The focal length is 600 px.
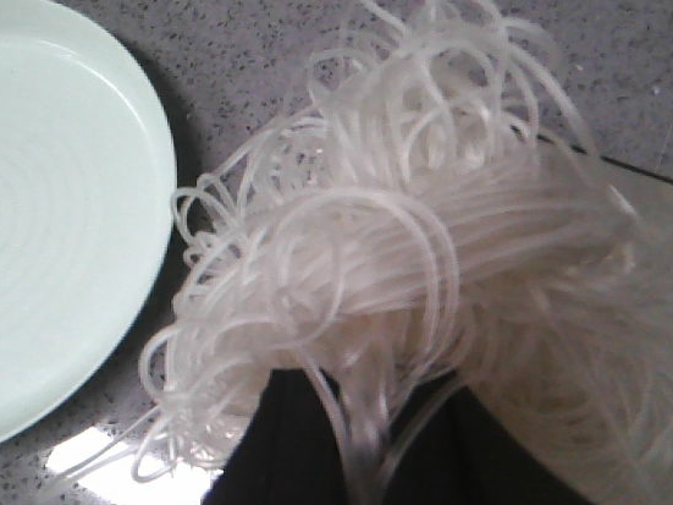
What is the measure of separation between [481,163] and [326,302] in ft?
0.160

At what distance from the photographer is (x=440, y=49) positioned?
151mm

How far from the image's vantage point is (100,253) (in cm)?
23.0

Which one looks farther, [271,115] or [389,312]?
[271,115]

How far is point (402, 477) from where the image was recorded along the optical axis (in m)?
0.084

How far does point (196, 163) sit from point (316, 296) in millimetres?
131

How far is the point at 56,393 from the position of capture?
203 mm

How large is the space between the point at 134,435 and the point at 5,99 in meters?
0.148

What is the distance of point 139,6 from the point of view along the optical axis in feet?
0.866

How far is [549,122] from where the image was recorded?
0.238m

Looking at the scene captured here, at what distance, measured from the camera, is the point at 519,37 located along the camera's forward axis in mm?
251

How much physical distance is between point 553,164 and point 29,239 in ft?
0.633

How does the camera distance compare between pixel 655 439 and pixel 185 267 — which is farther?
pixel 185 267

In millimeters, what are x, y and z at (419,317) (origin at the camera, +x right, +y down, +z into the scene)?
(17, 14, 126)

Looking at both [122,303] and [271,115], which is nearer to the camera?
[122,303]

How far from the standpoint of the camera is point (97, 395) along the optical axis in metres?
0.220

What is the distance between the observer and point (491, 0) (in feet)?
0.840

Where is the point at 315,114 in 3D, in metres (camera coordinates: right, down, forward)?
(-0.008, -0.057, 0.247)

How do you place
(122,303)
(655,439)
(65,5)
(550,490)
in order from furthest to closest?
(65,5) → (122,303) → (655,439) → (550,490)

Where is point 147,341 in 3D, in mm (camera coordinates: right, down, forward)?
(-69, 33, 223)

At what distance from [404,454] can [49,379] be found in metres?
0.167

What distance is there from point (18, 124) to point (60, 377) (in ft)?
0.354

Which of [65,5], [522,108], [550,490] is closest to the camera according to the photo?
[550,490]
